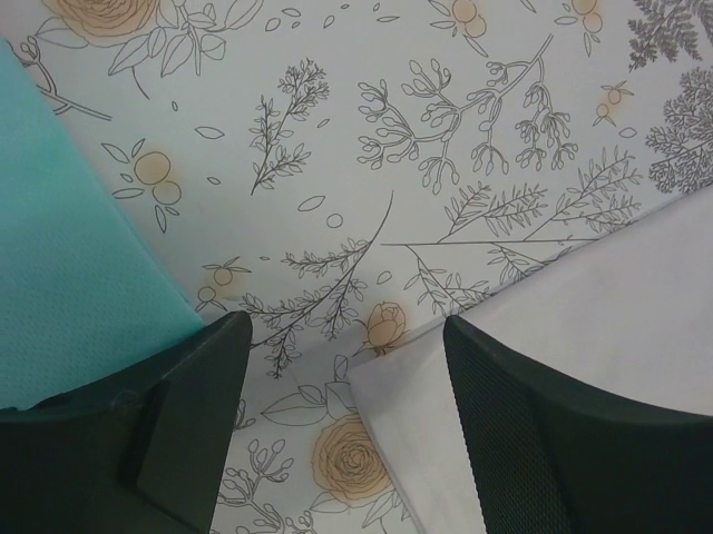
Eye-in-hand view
Find the distance between the surface at (343, 233) and the camera.
around 17.3 cm
Estimate the camera's range to the surface at (626, 372).
around 20.7 cm
How far into the scene is the surface at (325, 156), counting from the camera?
around 17.0 cm
Please tell me the depth of the surface at (309, 193) as seen from the camera.
around 16.9 cm
What's the distance from my viewpoint to the teal t-shirt at (67, 256)?
around 11.7 cm
So is the surface at (305, 80) further from the camera than 30 cm, would you say? Return a boolean.
false
depth of the surface at (472, 63)
around 18.0 cm
Camera distance of the surface at (451, 444)?
around 19.0 cm
